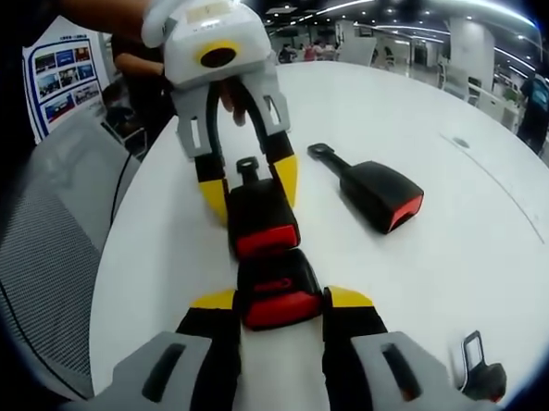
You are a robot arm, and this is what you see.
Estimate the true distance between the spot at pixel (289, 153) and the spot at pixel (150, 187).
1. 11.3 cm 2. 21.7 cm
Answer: 2.
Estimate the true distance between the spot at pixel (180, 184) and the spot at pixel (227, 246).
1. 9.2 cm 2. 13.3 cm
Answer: 2.
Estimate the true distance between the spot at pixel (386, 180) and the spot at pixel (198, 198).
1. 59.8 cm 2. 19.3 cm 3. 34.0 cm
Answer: 2.
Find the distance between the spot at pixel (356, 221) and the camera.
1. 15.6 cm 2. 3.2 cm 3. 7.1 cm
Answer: 1.
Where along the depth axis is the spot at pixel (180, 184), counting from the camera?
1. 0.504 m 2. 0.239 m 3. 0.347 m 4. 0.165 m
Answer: 2.
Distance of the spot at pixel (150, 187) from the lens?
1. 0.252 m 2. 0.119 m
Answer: 1.
